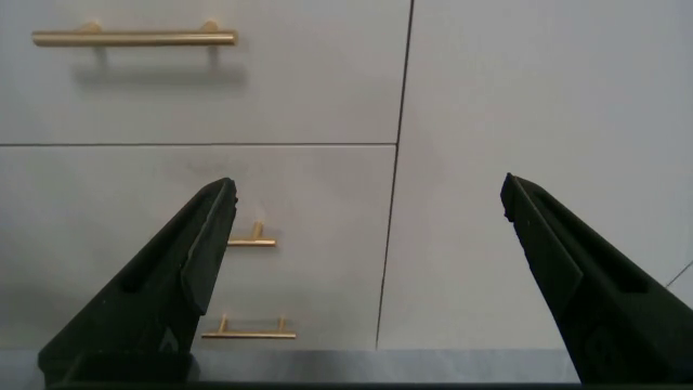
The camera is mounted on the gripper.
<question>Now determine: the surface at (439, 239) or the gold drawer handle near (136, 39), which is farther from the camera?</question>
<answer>the surface at (439, 239)</answer>
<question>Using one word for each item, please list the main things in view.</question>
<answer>Handles, drawers, gripper</answer>
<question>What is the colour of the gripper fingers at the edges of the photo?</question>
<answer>The gripper fingers are black.</answer>
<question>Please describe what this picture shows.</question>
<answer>The picture shows pale, flat cabinet fronts fitted with bar-shaped metallic handles, viewed between the two fingers of a gripper.</answer>
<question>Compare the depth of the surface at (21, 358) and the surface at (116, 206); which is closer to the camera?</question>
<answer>the surface at (116, 206)</answer>
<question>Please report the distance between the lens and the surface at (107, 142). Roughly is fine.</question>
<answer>approximately 338 mm</answer>
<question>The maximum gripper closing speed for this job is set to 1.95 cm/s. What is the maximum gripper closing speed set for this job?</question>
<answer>The maximum gripper closing speed is set to 1.95 cm/s.</answer>
